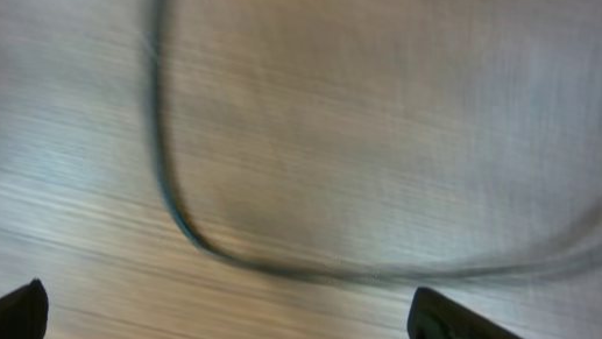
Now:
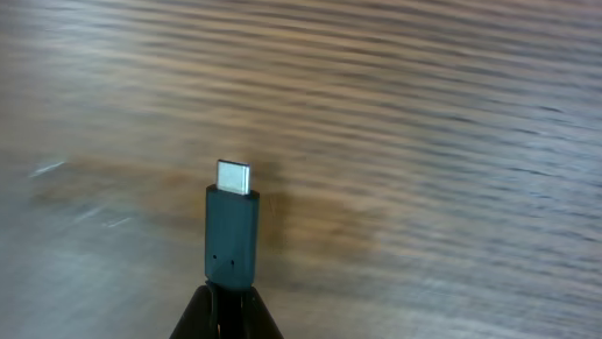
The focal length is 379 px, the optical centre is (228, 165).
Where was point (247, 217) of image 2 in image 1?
moved
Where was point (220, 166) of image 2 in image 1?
moved
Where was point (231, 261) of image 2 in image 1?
moved
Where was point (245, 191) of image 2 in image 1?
moved
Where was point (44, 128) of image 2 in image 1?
out of view
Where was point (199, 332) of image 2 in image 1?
on the gripper
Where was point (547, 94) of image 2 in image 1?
out of view
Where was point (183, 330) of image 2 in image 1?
on the gripper
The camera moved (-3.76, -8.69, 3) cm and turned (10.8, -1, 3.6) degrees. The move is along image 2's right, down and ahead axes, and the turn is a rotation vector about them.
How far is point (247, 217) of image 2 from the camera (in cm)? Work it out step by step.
Same point in image 1: it moved, so can't triangulate
Depth by eye ≈ 8.5 cm
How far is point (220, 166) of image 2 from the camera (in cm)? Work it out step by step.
Same point in image 1: it moved, so can't triangulate
Depth by eye ≈ 8.6 cm
